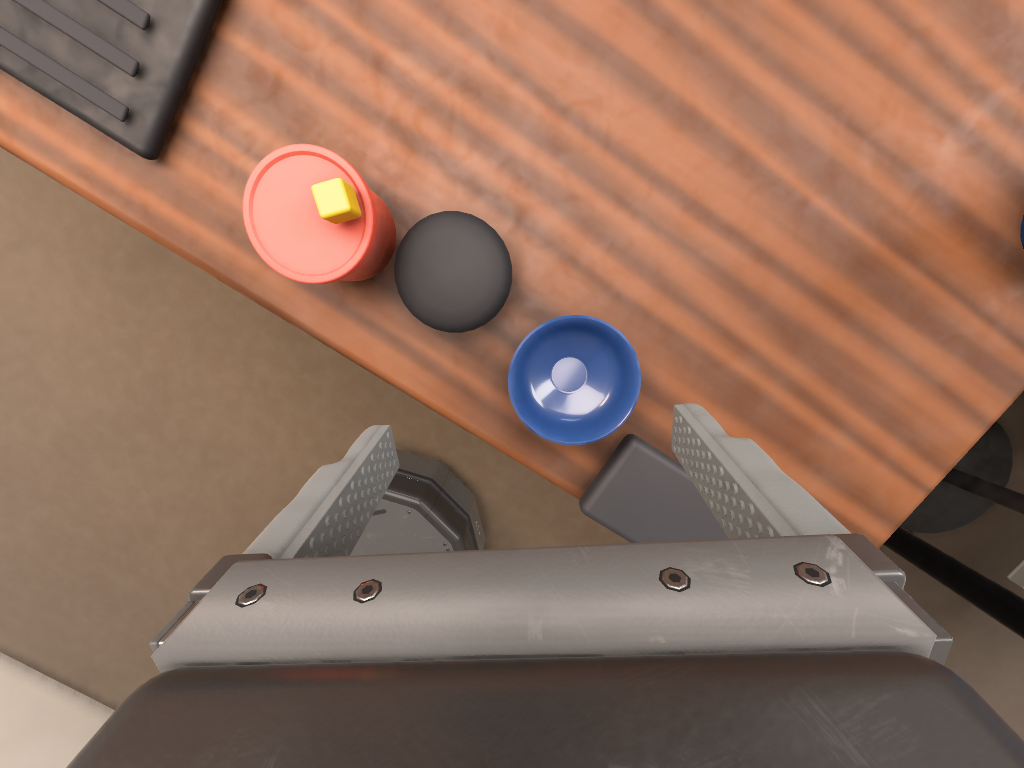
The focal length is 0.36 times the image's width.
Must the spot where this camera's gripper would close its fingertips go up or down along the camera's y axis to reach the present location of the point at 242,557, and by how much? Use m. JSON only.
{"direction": "down", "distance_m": 0.018}

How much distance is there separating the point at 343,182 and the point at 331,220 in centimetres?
2.6

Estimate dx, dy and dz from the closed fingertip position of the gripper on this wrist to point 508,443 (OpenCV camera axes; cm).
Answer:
(-1.1, 3.7, 23.1)

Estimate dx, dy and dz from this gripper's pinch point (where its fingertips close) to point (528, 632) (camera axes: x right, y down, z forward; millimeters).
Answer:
(-5, 15, -104)

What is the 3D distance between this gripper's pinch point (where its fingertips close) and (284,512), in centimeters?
8.8

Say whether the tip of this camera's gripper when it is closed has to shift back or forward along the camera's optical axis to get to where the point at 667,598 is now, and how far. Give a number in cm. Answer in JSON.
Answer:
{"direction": "back", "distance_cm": 10.1}

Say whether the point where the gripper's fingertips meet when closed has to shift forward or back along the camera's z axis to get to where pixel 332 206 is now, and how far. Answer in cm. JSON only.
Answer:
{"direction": "forward", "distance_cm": 10.2}

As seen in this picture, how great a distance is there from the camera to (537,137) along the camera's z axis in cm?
34.1

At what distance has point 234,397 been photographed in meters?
1.167

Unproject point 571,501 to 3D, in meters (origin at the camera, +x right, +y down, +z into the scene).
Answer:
(0.177, 0.349, 1.198)

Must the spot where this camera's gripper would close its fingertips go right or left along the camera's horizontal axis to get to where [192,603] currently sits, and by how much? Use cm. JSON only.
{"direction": "left", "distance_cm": 7.3}

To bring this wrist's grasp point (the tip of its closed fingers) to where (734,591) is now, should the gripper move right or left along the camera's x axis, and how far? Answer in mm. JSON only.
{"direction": "right", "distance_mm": 26}

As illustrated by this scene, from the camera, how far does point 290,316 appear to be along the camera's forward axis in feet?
1.236

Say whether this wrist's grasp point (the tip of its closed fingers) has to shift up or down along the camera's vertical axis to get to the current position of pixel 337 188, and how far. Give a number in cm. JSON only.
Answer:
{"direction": "up", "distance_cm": 14.8}

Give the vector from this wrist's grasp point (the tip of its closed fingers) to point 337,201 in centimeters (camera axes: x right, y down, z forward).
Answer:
(-12.1, -14.0, 10.1)

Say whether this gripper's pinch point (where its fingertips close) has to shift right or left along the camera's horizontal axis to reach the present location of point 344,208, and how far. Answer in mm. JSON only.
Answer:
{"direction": "left", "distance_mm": 117}

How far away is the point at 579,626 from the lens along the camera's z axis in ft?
0.191

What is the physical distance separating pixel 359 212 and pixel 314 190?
0.029 m

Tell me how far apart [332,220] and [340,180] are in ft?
0.088

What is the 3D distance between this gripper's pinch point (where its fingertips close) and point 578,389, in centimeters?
21.9
